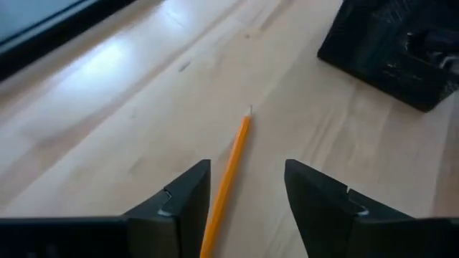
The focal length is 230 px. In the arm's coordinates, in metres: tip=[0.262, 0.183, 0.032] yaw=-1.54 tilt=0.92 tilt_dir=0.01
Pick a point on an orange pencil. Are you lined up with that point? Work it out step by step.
Orange pencil: pixel (229, 175)
Where the gripper would land if lowered vertically: (244, 201)
Offset right in the picture ≈ -0.009 m
Offset up in the picture ≈ 0.017 m
Picture right, in the arm's axes = (cos(yaw), sin(yaw)) = (cos(-1.54), sin(-1.54)) = (0.031, -1.000)
Picture up, in the arm's axes = (-sin(yaw), cos(yaw)) = (1.000, 0.031)
Move = offset right × picture right + offset up × picture up = -0.009 × (0.031, -1.000) + 0.017 × (1.000, 0.031) = (0.017, 0.010) m
New position = tip + move = (0.262, 0.183) + (0.017, 0.010) = (0.279, 0.193) m
Distance to move = √(0.017² + 0.010²) = 0.01972 m
Lined up (within 0.02 m)? 0.01972 < 0.02, so yes
